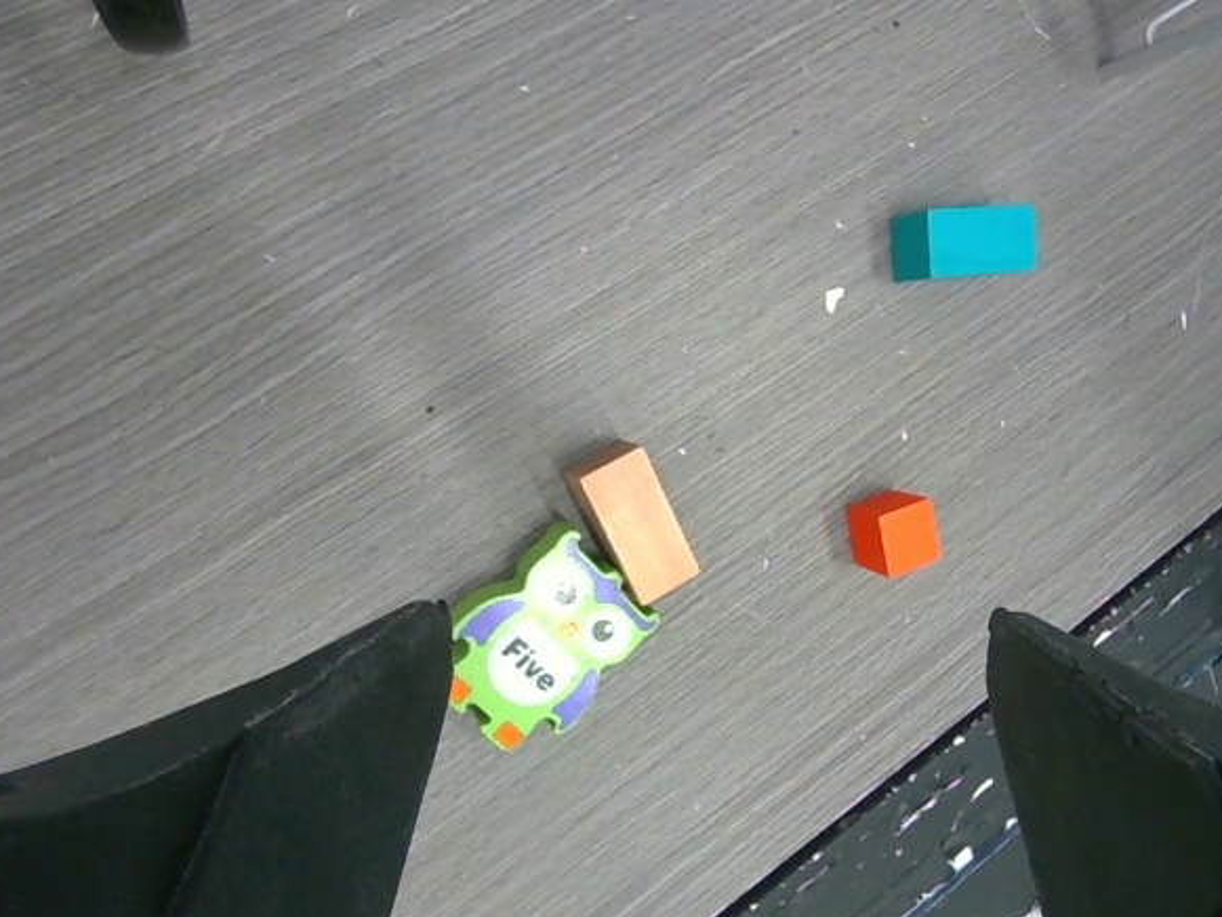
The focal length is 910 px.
Listing the orange brick seen at (897, 541) and the green owl by position from left to right, someone accidentally reversed the order. Which ended up last, the orange brick seen at (897, 541) or the green owl?
Options: the orange brick | the green owl

the green owl

Counting the green owl and the orange brick seen at (897, 541), how many lie further left in the image than the orange brick seen at (897, 541): none or one?
Options: one | none

one

